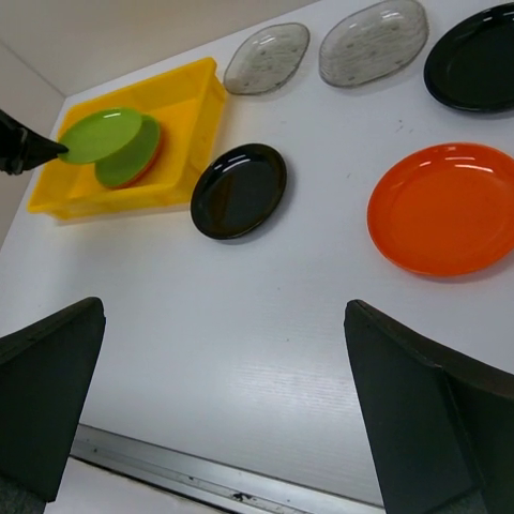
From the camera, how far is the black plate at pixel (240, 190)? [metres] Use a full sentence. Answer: The camera sees the black plate at pixel (240, 190) at a depth of 0.585m.
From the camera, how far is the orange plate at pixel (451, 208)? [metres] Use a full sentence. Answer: The camera sees the orange plate at pixel (451, 208) at a depth of 0.424m.
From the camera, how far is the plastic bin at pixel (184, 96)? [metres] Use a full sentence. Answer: The camera sees the plastic bin at pixel (184, 96) at a depth of 0.742m.
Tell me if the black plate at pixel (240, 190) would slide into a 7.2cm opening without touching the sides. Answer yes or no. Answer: No
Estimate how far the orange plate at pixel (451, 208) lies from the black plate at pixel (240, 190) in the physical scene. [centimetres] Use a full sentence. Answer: The real-world distance between the black plate at pixel (240, 190) and the orange plate at pixel (451, 208) is approximately 27.1cm.
